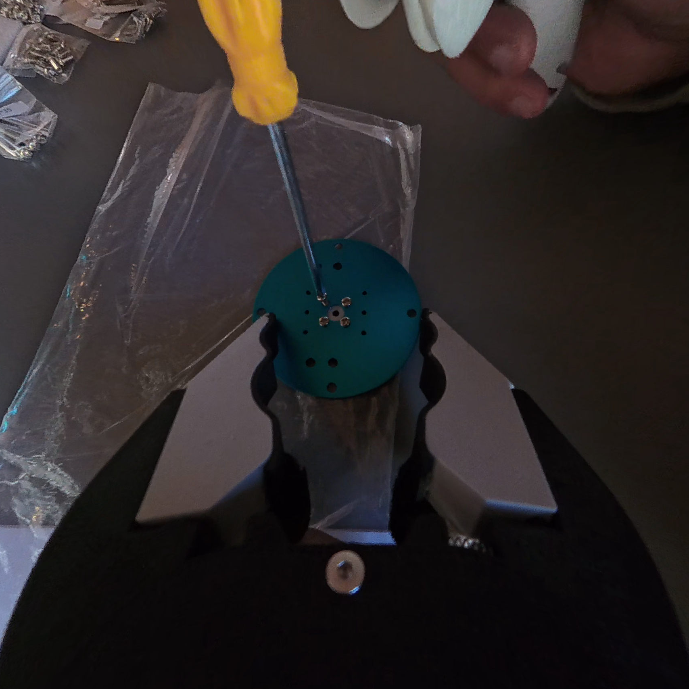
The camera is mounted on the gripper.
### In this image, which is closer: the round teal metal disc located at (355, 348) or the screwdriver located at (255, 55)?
The closer one is the screwdriver.

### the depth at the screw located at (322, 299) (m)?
Close to 0.148 m.

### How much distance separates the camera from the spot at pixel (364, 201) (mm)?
Approximately 176 mm.

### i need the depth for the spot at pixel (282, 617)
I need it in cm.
Close to 4.5 cm.

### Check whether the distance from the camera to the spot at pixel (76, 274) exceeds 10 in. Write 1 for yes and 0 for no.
0

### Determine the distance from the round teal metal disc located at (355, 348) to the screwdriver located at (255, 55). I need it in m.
Best guess: 0.101 m.

